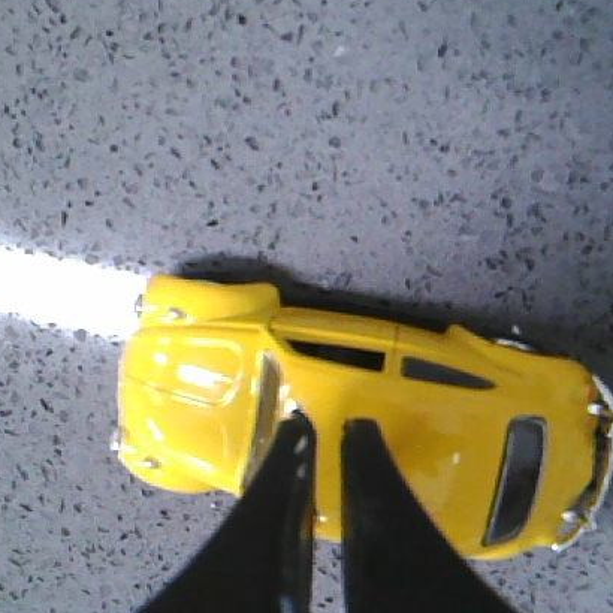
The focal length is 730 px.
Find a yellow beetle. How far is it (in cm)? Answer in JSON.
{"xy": [501, 432], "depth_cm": 13.9}
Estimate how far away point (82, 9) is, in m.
0.167
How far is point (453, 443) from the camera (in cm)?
13.6
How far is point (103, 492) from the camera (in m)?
0.180
